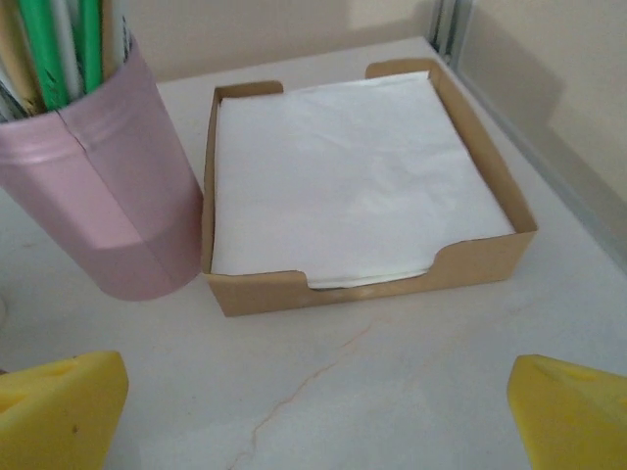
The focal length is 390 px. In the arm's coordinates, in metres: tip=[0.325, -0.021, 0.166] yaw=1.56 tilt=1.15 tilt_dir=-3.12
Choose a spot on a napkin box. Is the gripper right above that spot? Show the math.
Napkin box: at (358, 187)
Going straight down, the gripper lands at: (334, 467)
Error right in the image ≈ 0.023 m
Error up in the image ≈ 0.170 m
Image right, in the arm's axes = (cos(yaw), sin(yaw)) = (cos(1.56), sin(1.56)) = (0.011, 1.000)
Image up, in the arm's axes = (-sin(yaw), cos(yaw)) = (-1.000, 0.011)
Move = error right * image right + error up * image up = 0.023 * (0.011, 1.000) + 0.170 * (-1.000, 0.011) = (-0.170, 0.025) m
Target = tip + move = (0.325, -0.021) + (-0.170, 0.025) = (0.155, 0.004) m
Length of the move = sqrt((-0.170)^2 + 0.025^2) = 0.172 m
Lined up (within 0.02 m)? 0.172 >= 0.02, so no
